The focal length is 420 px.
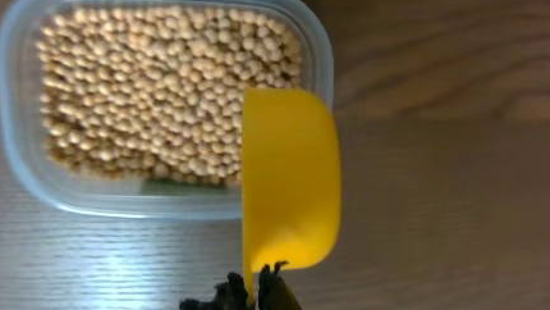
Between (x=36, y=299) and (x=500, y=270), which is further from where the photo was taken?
(x=500, y=270)

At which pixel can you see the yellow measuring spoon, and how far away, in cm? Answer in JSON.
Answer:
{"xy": [290, 178], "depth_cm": 10.3}

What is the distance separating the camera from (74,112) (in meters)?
0.214

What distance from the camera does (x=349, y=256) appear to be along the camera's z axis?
321 millimetres

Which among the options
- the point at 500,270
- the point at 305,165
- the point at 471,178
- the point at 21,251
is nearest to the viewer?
the point at 305,165

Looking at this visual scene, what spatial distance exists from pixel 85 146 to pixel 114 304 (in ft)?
0.467

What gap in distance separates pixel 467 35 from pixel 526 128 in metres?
0.086

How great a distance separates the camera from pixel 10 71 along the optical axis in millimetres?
186

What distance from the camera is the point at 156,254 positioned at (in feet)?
0.965

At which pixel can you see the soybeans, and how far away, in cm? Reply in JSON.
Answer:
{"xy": [155, 87], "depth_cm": 22.0}

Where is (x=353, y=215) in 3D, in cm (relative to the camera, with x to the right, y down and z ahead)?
(5.7, 4.5, 31.2)

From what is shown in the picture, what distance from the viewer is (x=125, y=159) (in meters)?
0.229

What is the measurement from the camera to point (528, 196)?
1.093ft

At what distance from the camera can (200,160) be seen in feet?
0.735

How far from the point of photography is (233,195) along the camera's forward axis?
0.744ft

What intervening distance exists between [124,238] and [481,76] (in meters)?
0.276

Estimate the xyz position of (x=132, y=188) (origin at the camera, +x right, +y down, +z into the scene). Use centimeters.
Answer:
(-7.8, 1.8, 22.0)

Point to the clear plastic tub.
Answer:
[14, 87]

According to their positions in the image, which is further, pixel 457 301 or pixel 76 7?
pixel 457 301

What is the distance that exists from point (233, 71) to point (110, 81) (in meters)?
0.070
